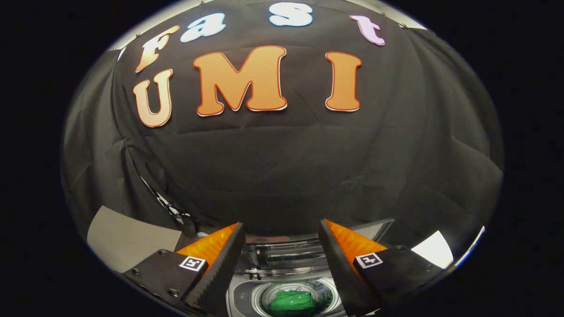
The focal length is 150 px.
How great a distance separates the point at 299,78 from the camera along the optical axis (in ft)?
1.70

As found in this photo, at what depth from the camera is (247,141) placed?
630 mm

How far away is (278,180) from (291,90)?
47.2 cm

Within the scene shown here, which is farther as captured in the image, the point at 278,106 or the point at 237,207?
the point at 237,207

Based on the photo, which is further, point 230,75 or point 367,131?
point 367,131

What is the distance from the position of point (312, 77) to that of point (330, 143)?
0.34 metres

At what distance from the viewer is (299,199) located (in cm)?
79.8

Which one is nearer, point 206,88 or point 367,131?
point 206,88

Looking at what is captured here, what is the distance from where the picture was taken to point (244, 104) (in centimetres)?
55.3

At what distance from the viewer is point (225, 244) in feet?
0.32

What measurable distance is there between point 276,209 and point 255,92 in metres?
0.71

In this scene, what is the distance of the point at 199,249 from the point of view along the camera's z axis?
8.0 cm

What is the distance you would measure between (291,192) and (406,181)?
79.2cm

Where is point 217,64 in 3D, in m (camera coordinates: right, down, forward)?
(-0.262, -0.441, 0.452)

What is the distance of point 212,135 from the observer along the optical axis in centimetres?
60.5

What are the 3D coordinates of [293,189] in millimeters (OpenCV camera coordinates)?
(59, 181, 761)

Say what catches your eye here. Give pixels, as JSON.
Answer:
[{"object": "washing machine", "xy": [245, 299]}]

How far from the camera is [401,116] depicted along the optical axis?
59.4cm
